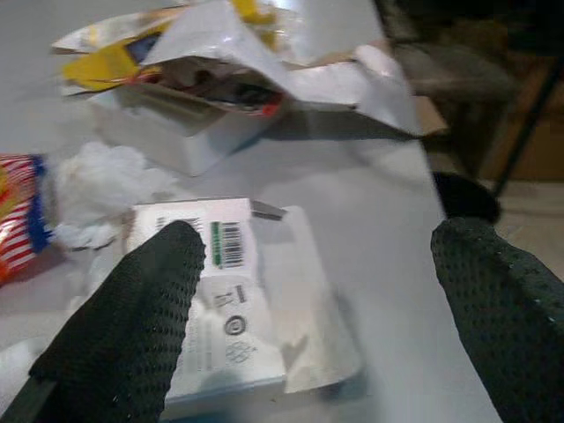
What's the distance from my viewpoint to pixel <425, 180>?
252 mm
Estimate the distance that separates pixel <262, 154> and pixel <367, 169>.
78 mm
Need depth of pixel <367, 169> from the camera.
258 mm
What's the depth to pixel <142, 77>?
262 mm
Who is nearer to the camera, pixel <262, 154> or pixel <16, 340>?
Pixel <16, 340>
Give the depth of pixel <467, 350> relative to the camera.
80 mm
